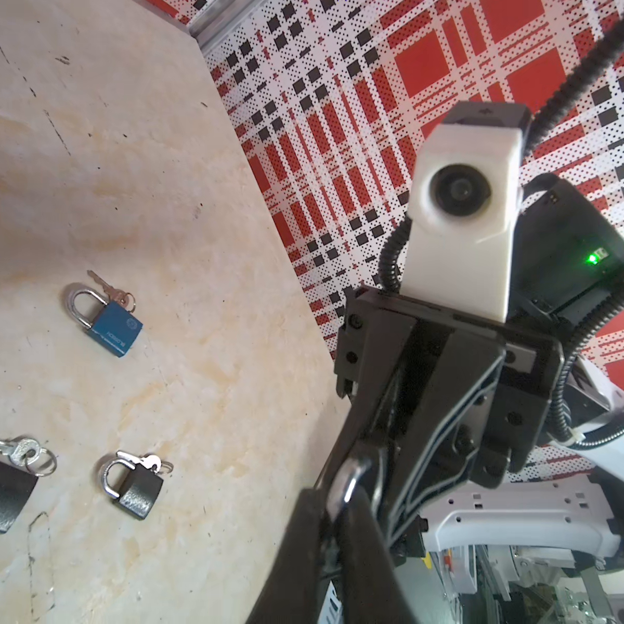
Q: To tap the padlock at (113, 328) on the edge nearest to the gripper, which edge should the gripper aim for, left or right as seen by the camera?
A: right
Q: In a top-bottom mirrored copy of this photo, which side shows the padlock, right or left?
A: left
